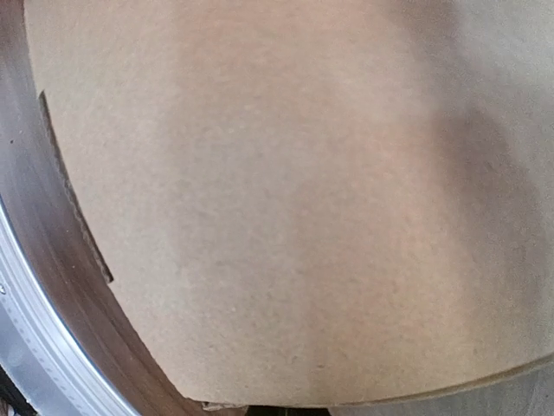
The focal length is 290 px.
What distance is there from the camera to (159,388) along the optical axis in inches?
5.72

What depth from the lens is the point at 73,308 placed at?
0.464 ft

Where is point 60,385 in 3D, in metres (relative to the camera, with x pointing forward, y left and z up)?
(0.189, 0.213, -0.172)

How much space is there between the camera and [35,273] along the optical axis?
0.14 metres

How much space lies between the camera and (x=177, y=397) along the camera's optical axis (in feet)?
0.47

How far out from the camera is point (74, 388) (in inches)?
7.01

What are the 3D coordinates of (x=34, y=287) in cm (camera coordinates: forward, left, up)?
(14.9, 17.2, -5.6)

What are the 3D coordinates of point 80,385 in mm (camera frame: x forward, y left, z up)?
(171, 166, -147)

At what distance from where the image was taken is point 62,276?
0.449ft

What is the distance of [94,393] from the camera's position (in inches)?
6.53

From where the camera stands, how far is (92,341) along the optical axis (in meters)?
0.14

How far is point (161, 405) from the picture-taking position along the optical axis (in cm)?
15.0
